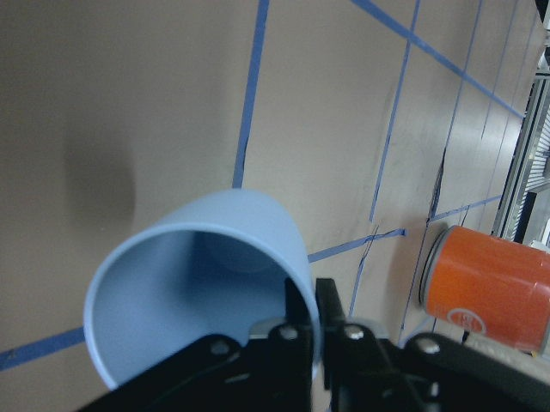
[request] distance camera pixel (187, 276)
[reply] 8.0 inches
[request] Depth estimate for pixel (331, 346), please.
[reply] 4.7 inches
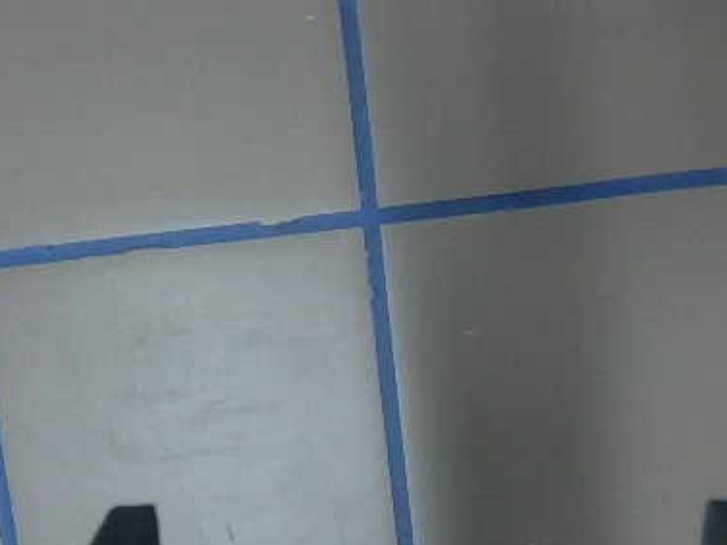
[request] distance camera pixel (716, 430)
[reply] 20.9 inches
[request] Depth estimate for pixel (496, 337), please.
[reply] 20.9 inches
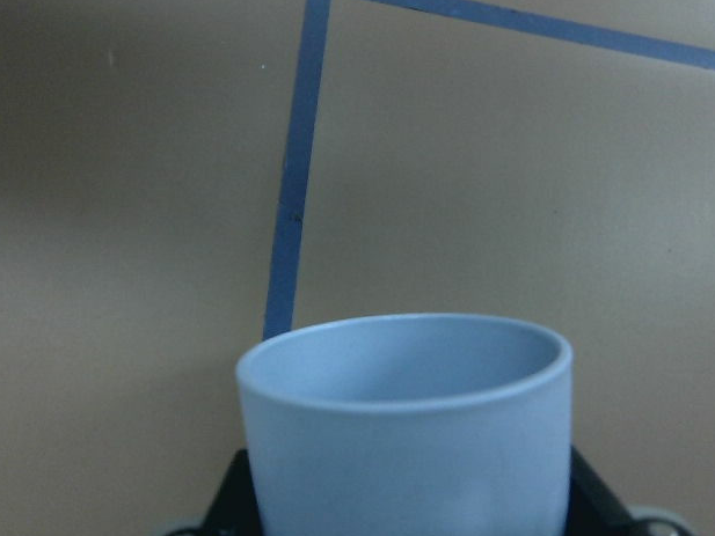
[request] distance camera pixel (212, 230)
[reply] 7.9 inches
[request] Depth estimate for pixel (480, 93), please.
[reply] 8.9 inches
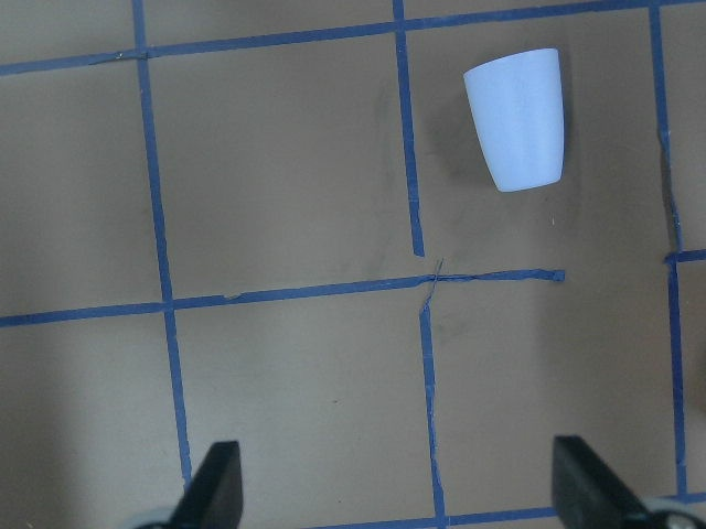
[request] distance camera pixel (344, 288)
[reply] 19.2 inches
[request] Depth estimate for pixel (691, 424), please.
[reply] 19.4 inches
